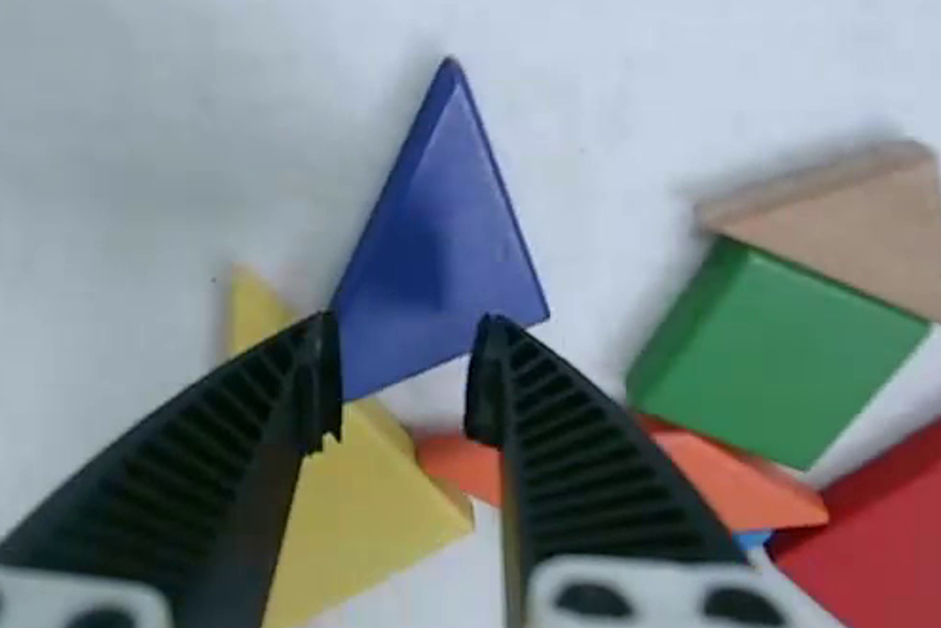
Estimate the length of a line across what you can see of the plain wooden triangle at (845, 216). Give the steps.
Physical size: about 2.2 cm
Edges: (823, 274), (873, 143)
Size in pixels = sqrt((873 - 823)^2 + (274 - 143)^2) = 140 px
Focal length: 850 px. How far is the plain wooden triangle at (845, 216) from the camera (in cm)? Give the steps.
Distance = focal length * physical size / size in pixels = 850 * 2.2 / 140 = 13.4 cm
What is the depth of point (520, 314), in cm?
15.0
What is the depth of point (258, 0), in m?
0.130
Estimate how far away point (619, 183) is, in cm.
14.1
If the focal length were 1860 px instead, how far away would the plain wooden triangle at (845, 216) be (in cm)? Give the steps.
Distance = focal length * physical size / size in pixels = 1860 * 2.2 / 140 = 29.2 cm
